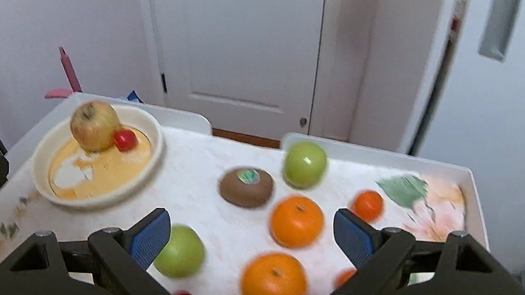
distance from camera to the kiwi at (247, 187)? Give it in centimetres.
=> 34.6 cm
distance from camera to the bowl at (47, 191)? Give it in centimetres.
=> 34.0 cm
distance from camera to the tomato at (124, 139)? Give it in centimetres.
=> 41.5 cm
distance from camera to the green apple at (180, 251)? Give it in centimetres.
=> 27.0 cm
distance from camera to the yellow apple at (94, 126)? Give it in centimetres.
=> 39.1 cm
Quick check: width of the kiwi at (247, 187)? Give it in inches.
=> 2.5 in
